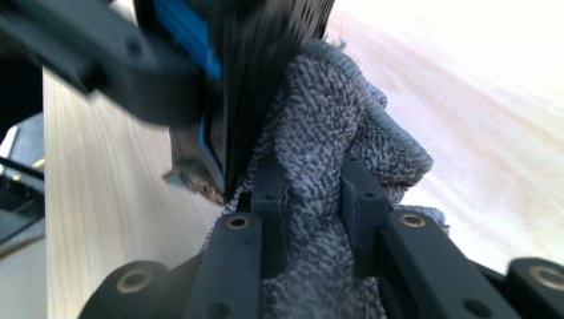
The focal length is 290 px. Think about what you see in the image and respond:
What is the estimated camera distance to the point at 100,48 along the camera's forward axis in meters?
0.049

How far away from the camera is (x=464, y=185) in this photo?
14.9cm

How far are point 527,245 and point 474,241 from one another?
20 millimetres

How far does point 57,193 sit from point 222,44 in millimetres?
251

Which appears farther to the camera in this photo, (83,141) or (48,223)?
(83,141)

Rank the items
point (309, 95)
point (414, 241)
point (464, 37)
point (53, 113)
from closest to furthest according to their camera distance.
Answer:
point (414, 241), point (309, 95), point (464, 37), point (53, 113)

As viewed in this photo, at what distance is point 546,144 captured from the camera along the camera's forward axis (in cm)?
14.9

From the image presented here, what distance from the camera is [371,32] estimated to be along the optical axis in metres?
0.230

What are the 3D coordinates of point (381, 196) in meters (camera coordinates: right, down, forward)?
(0.025, 0.009, 0.074)

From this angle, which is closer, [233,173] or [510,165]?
[233,173]

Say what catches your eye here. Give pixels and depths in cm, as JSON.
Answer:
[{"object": "grey cloth", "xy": [326, 132], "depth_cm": 8.5}]

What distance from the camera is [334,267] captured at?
73 millimetres

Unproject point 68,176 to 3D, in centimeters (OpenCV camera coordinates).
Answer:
(-17.7, 1.4, 23.8)

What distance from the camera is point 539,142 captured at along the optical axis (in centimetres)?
15.0

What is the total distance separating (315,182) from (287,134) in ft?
0.054

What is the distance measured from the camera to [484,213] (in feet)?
0.457

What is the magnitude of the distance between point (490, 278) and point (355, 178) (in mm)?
38

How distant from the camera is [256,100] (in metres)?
0.080
